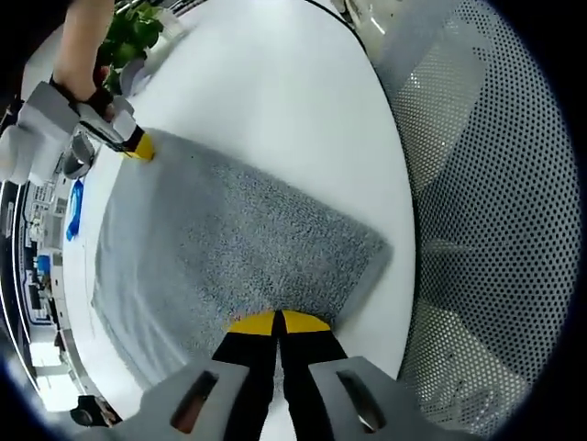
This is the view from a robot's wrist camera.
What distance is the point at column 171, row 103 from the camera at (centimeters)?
approximately 21.0 cm
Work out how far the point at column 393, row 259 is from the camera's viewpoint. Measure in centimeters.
approximately 10.8 cm
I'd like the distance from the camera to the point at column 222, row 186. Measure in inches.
approximately 5.8 in
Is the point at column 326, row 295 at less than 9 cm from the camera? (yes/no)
no
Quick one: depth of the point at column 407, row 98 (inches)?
approximately 4.5 in
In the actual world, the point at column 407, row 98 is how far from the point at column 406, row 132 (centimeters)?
approximately 3.5 cm
